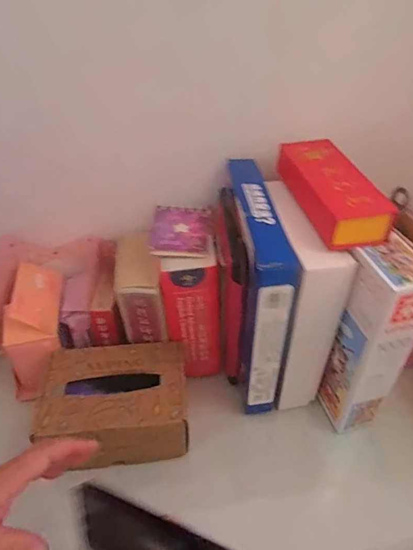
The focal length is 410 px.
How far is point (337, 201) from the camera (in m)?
0.479
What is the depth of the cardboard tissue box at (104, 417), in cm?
56.1
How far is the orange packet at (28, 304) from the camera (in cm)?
58.0
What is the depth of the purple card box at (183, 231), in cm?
56.5
